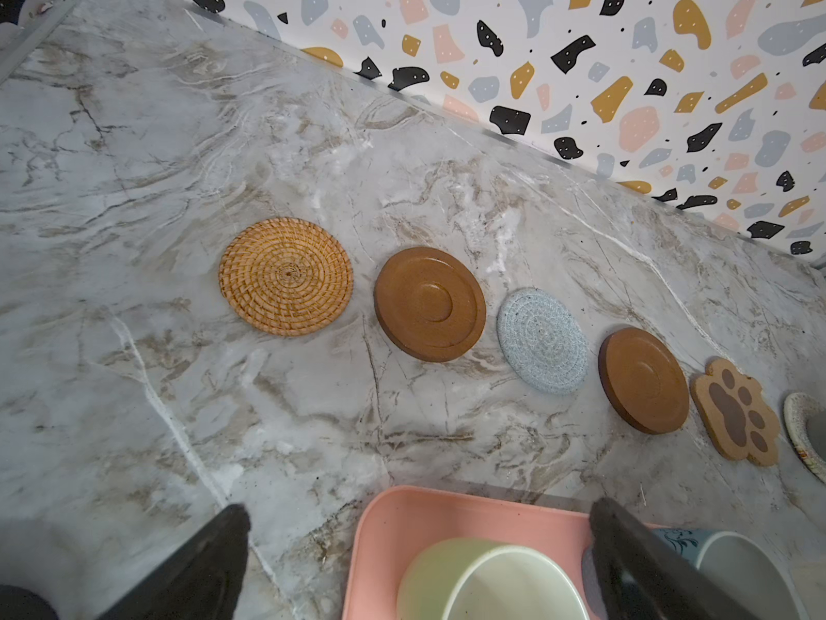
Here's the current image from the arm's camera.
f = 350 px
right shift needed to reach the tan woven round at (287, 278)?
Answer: No.
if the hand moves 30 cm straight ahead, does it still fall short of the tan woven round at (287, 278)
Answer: No.
